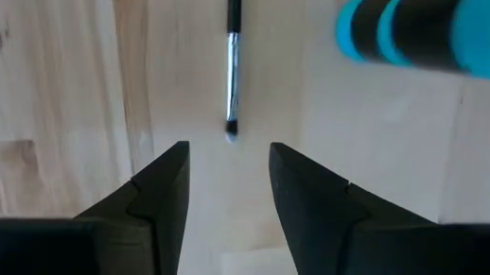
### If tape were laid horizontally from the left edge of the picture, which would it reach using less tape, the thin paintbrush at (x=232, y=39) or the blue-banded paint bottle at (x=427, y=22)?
the thin paintbrush

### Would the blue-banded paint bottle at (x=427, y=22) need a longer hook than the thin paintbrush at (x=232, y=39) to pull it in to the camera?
no

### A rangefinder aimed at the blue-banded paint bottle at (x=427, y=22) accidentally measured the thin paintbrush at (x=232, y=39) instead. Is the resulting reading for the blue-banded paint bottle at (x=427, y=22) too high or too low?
too high

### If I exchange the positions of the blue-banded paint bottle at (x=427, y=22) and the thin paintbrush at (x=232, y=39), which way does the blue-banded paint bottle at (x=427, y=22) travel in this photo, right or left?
left

